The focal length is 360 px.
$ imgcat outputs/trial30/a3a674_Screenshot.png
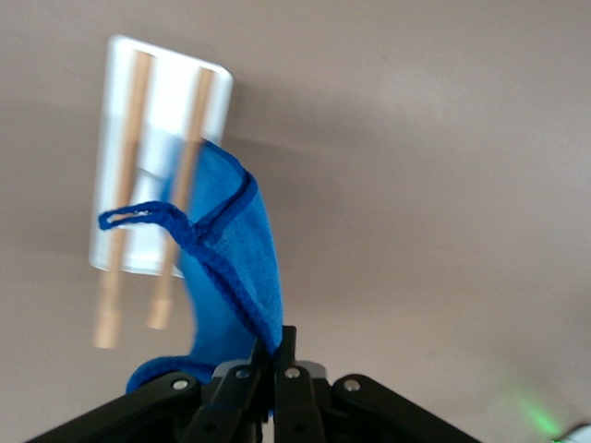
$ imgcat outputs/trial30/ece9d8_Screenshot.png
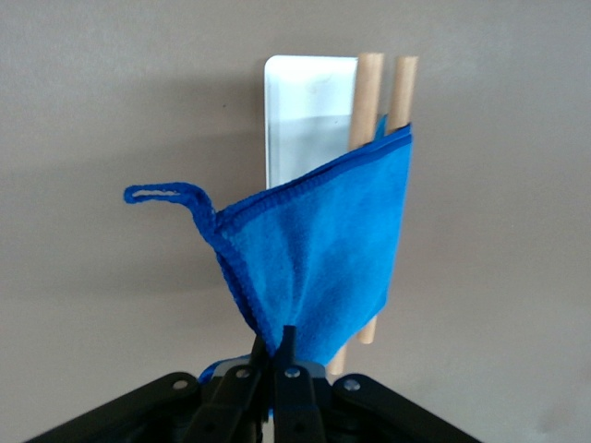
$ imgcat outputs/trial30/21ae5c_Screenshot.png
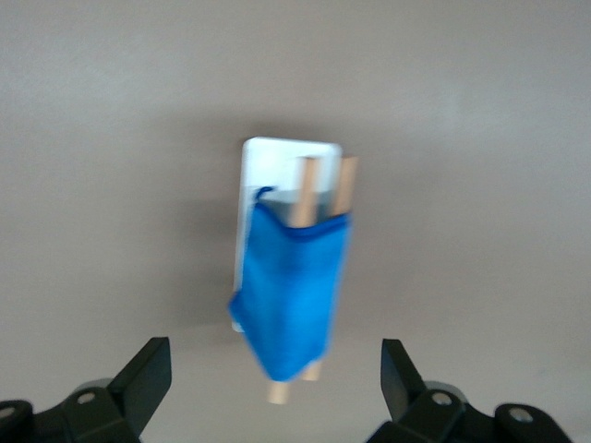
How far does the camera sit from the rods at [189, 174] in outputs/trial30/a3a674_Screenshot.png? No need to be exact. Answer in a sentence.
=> The rods at [189, 174] in outputs/trial30/a3a674_Screenshot.png is at a depth of 28 centimetres.
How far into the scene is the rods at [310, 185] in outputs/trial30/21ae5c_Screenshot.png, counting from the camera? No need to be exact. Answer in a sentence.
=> The range from the camera to the rods at [310, 185] in outputs/trial30/21ae5c_Screenshot.png is 28 centimetres.
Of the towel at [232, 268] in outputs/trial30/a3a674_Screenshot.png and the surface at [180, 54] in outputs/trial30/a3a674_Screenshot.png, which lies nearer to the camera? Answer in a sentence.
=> Weighing the towel at [232, 268] in outputs/trial30/a3a674_Screenshot.png against the surface at [180, 54] in outputs/trial30/a3a674_Screenshot.png for camera distance, the nearer is the towel at [232, 268] in outputs/trial30/a3a674_Screenshot.png.
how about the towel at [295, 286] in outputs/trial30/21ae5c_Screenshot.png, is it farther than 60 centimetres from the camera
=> No
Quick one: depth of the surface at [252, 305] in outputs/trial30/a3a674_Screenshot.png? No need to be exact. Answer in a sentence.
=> The distance from the camera to the surface at [252, 305] in outputs/trial30/a3a674_Screenshot.png comes out to 14 centimetres.
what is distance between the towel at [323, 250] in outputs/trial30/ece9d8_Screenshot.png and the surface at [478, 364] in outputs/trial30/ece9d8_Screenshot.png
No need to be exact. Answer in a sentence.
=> The estimated distance from the surface at [478, 364] in outputs/trial30/ece9d8_Screenshot.png to the towel at [323, 250] in outputs/trial30/ece9d8_Screenshot.png is 49 centimetres.
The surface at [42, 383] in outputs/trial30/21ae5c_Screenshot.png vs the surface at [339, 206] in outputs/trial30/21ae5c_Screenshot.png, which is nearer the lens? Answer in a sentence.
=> Comparing the surface at [42, 383] in outputs/trial30/21ae5c_Screenshot.png and the surface at [339, 206] in outputs/trial30/21ae5c_Screenshot.png, the smaller distance from the camera belongs to the surface at [339, 206] in outputs/trial30/21ae5c_Screenshot.png.
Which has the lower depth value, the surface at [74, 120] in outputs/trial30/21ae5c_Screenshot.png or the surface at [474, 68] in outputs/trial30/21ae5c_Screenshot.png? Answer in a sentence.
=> Measured from the camera, the closer of the surface at [74, 120] in outputs/trial30/21ae5c_Screenshot.png and the surface at [474, 68] in outputs/trial30/21ae5c_Screenshot.png is the surface at [74, 120] in outputs/trial30/21ae5c_Screenshot.png.
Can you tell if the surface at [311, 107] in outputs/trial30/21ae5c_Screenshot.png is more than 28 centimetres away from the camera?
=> Yes
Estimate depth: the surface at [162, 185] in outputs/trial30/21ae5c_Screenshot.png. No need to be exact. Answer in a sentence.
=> The surface at [162, 185] in outputs/trial30/21ae5c_Screenshot.png has a depth from the camera of 38 centimetres.
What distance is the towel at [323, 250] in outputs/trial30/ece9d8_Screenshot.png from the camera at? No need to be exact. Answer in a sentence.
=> The towel at [323, 250] in outputs/trial30/ece9d8_Screenshot.png lies at roughly 20 centimetres from the camera.
